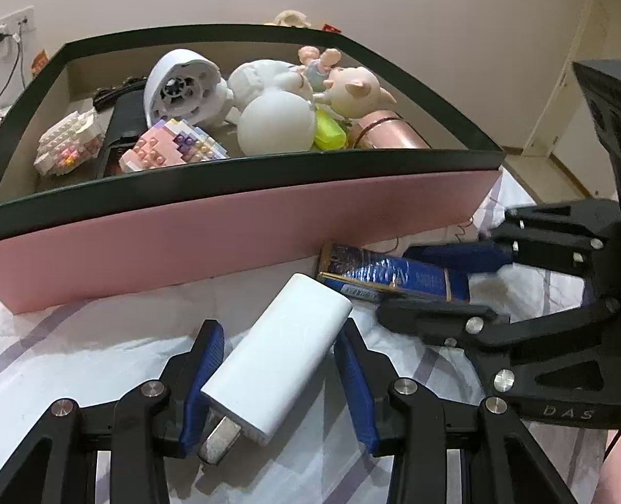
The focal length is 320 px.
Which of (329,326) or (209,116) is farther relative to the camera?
(209,116)

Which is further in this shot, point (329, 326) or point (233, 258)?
point (233, 258)

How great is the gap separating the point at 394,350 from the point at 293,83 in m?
0.15

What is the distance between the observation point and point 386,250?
0.551ft

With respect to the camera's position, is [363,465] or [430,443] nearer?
[430,443]

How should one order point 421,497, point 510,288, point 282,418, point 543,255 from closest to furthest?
point 421,497 → point 282,418 → point 543,255 → point 510,288

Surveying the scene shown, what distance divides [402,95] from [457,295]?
0.17m

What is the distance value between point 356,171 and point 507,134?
2785 millimetres

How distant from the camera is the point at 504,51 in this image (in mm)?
1418

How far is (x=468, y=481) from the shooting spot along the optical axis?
0.06 meters

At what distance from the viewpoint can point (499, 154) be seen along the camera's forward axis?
0.531 feet

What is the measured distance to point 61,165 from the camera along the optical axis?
12.5 cm

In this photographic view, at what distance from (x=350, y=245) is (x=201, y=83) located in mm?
125

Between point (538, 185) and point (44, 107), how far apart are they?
303.8cm

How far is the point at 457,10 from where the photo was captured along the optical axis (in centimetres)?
110.7

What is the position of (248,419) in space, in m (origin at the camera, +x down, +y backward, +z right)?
(0.042, -0.070, -0.014)

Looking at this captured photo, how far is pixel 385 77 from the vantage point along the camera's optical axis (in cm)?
24.2

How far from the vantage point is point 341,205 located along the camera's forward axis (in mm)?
130

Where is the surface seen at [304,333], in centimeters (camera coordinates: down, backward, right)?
(2.3, -8.8, -0.2)

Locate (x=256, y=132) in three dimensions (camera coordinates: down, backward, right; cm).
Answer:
(-6.2, -15.3, -2.7)

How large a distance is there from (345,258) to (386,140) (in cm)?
7.3

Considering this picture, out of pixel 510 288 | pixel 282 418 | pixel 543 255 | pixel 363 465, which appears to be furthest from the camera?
pixel 510 288

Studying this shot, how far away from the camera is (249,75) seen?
0.16 m
